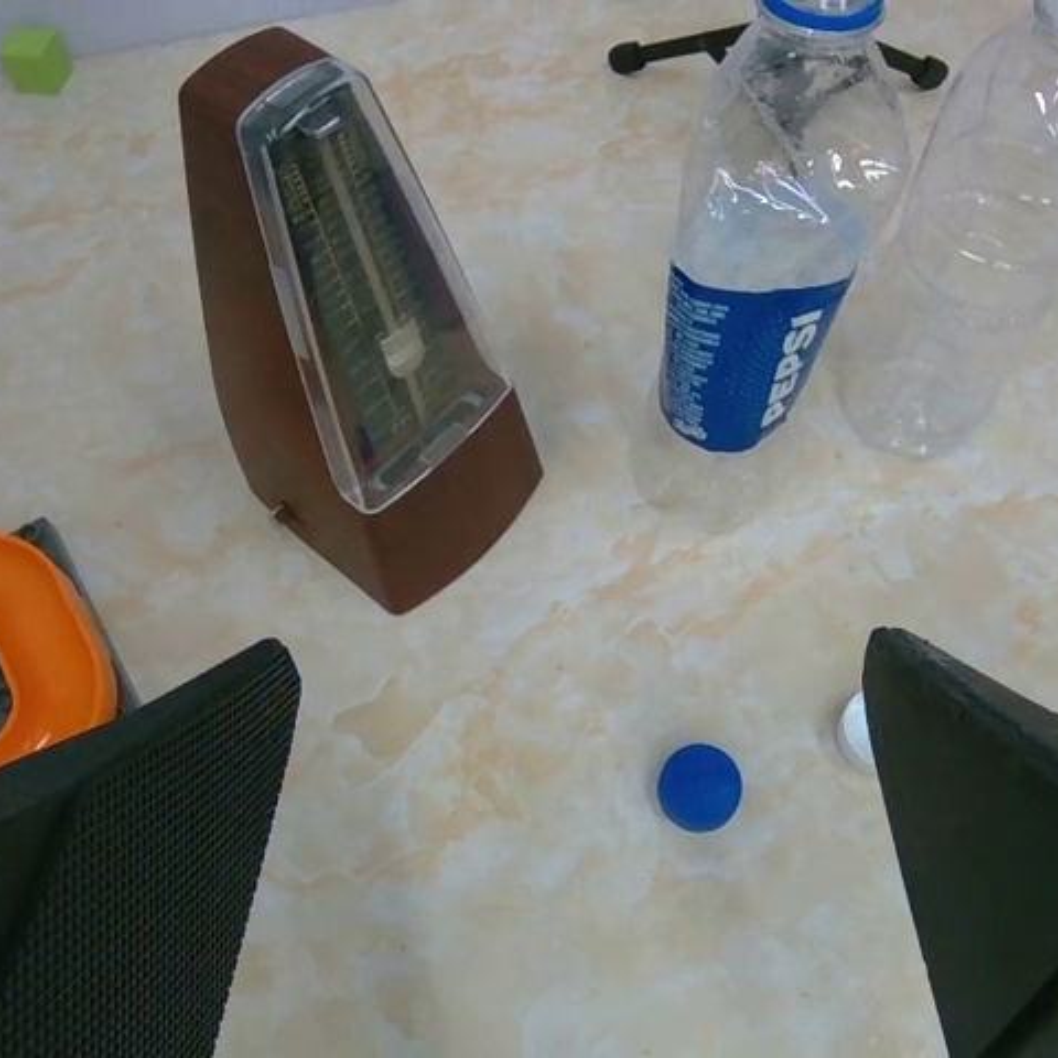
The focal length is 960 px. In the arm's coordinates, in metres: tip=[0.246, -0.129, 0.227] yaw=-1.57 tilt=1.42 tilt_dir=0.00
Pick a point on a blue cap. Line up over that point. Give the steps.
Blue cap: pixel (699, 781)
Spot straight below the gripper: (581, 908)
Error right in the image ≈ 0.042 m
Error up in the image ≈ 0.041 m
Image right, in the arm's axes = (cos(yaw), sin(yaw)) = (cos(-1.57), sin(-1.57)) = (0.001, -1.000)
Image up, in the arm's axes = (-sin(yaw), cos(yaw)) = (1.000, 0.001)
Move = error right · image right + error up · image up = 0.042 · (0.001, -1.000) + 0.041 · (1.000, 0.001) = (0.041, -0.042) m
Goal = tip + move = (0.246, -0.129) + (0.041, -0.042) = (0.287, -0.171) m
Length of the move = √(0.041² + (-0.042)²) = 0.059 m
Lined up before the move (within 0.02 m)? 0.059 ≥ 0.02, so no
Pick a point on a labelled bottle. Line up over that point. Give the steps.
Labelled bottle: pixel (796, 166)
Spot straight below the gripper: (581, 908)
Error right in the image ≈ 0.058 m
Error up in the image ≈ 0.156 m
Image right, in the arm's axes = (cos(yaw), sin(yaw)) = (cos(-1.57), sin(-1.57)) = (0.001, -1.000)
Image up, in the arm's axes = (-sin(yaw), cos(yaw)) = (1.000, 0.001)
Move = error right · image right + error up · image up = 0.058 · (0.001, -1.000) + 0.156 · (1.000, 0.001) = (0.156, -0.058) m
Goal = tip + move = (0.246, -0.129) + (0.156, -0.058) = (0.402, -0.187) m
Length of the move = √(0.156² + (-0.058)²) = 0.166 m
Lined up before the move (within 0.02 m)? 0.166 ≥ 0.02, so no
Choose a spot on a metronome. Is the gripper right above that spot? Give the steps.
Metronome: pixel (382, 439)
Spot straight below the gripper: (581, 908)
Error right in the image ≈ -0.068 m
Error up in the image ≈ 0.134 m
Image right, in the arm's axes = (cos(yaw), sin(yaw)) = (cos(-1.57), sin(-1.57)) = (0.001, -1.000)
Image up, in the arm's axes = (-sin(yaw), cos(yaw)) = (1.000, 0.001)
Move = error right · image right + error up · image up = -0.068 · (0.001, -1.000) + 0.134 · (1.000, 0.001) = (0.134, 0.068) m
Goal = tip + move = (0.246, -0.129) + (0.134, 0.068) = (0.380, -0.061) m
Length of the move = √(0.134² + 0.068²) = 0.150 m
Lined up (within 0.02 m)? 0.150 ≥ 0.02, so no
